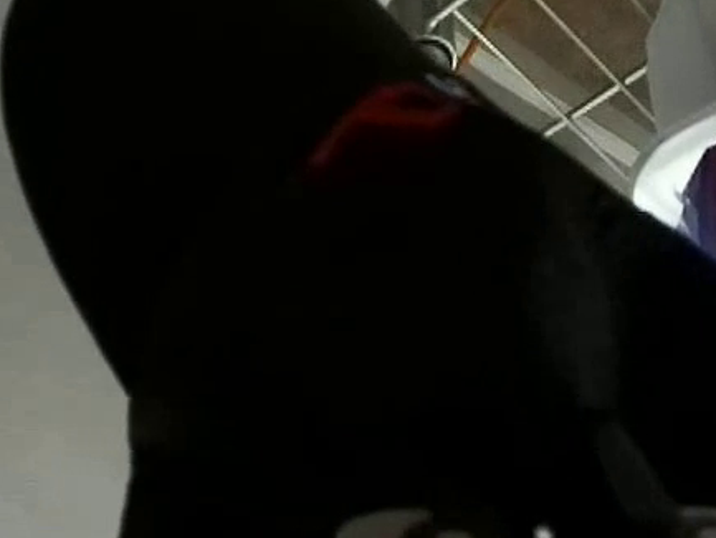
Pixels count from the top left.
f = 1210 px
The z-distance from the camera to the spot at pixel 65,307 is 76.8 cm.
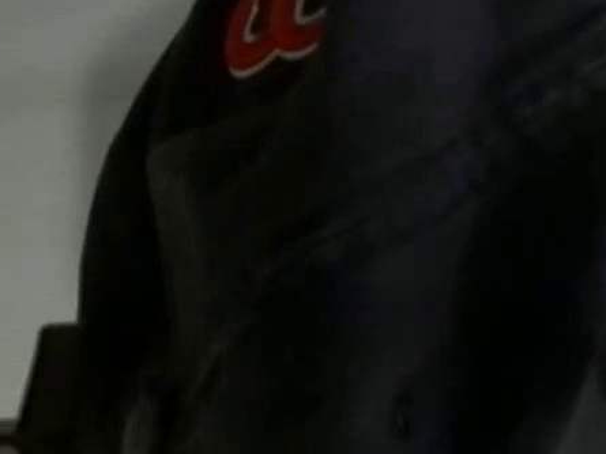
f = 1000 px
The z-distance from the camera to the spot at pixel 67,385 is 13.1 cm.
